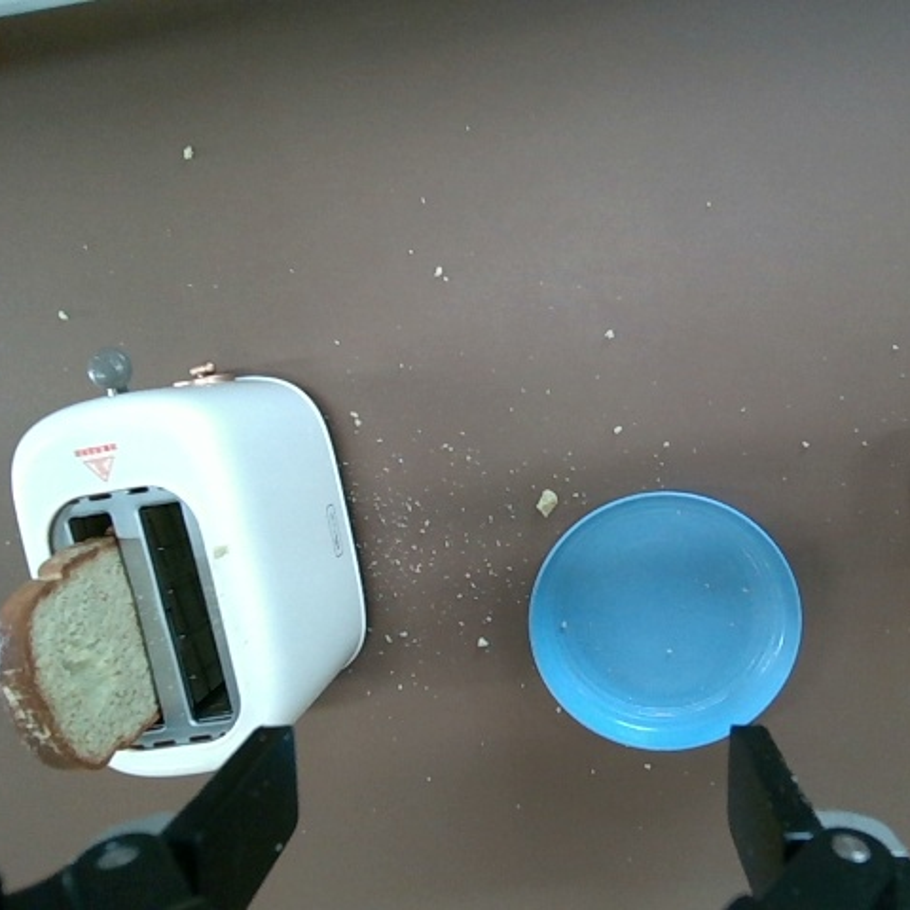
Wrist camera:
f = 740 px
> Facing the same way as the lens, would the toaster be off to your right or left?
left
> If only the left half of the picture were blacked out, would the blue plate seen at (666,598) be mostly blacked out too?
no
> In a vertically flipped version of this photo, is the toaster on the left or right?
left
